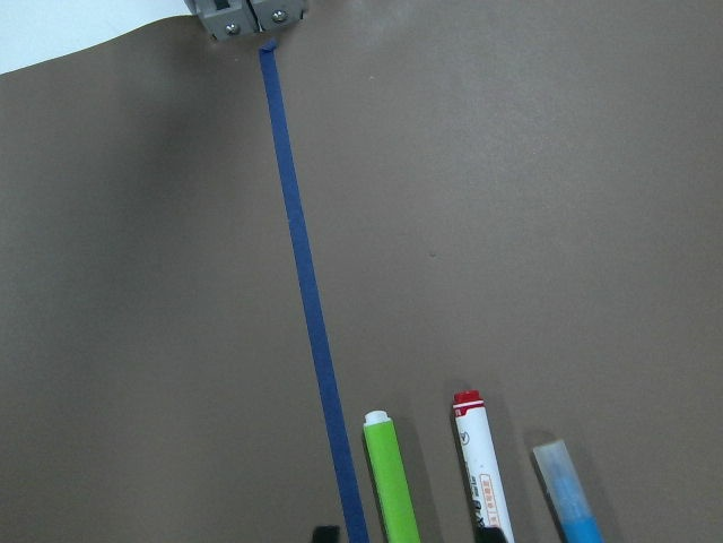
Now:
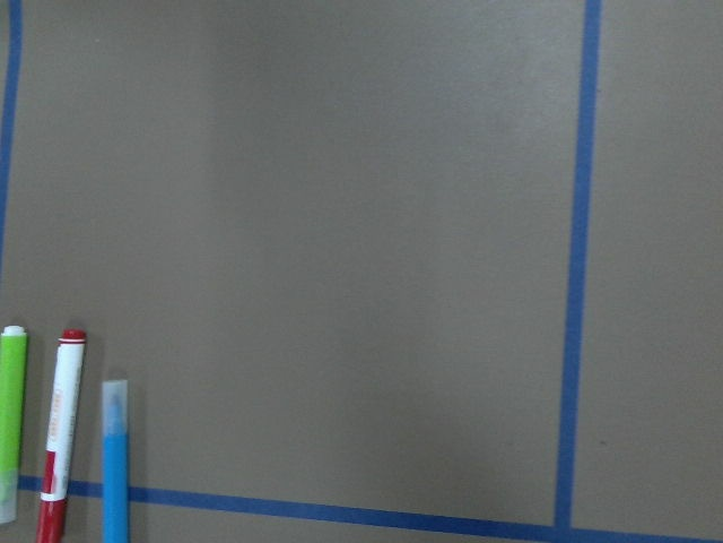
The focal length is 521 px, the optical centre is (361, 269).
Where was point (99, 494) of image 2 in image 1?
out of view
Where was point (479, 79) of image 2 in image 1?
out of view
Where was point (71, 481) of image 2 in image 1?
out of view
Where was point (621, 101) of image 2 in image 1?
out of view
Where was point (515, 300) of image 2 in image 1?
out of view
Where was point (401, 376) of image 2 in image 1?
out of view
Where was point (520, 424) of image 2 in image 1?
out of view
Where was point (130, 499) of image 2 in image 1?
out of view
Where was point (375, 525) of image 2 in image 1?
out of view
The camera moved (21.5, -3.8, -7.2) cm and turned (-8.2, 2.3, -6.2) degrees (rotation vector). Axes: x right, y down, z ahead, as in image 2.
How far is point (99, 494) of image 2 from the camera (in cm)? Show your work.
Same point in image 1: out of view, so can't triangulate
Estimated depth ≈ 35.5 cm
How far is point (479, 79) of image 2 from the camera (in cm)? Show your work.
Same point in image 1: out of view, so can't triangulate
Estimated depth ≈ 34.3 cm
